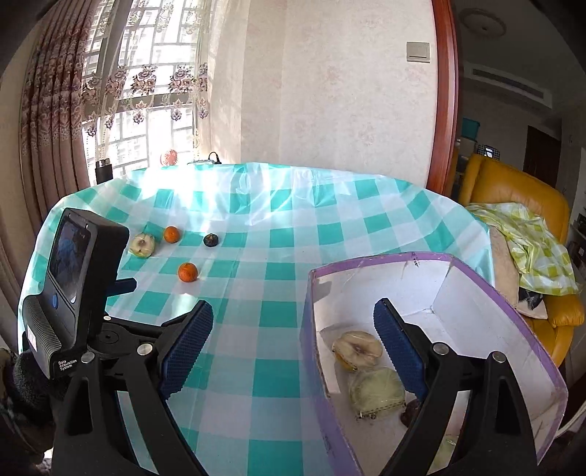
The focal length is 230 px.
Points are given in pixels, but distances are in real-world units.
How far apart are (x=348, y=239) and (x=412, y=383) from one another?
17.09 inches

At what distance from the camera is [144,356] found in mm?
62

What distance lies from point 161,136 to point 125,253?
3.769 feet

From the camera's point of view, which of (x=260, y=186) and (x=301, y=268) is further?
(x=260, y=186)

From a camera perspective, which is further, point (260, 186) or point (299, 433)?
point (260, 186)

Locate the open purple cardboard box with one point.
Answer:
(488,311)

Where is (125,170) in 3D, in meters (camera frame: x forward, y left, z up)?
(1.075, 1.067, 0.460)

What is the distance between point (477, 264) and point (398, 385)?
0.763 feet

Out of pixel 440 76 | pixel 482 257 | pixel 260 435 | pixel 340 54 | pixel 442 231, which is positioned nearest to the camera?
pixel 260 435

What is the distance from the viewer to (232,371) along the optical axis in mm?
243

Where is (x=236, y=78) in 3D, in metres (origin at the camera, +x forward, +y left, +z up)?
(0.828, 0.269, 0.771)

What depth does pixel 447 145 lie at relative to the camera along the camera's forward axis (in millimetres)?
544

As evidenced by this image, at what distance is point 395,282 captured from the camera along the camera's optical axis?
302 millimetres

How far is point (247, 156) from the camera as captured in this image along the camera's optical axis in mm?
1005

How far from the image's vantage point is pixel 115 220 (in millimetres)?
416

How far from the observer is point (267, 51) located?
798 millimetres

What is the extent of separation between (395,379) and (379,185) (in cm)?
46.9

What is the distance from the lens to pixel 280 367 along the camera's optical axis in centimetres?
25.4
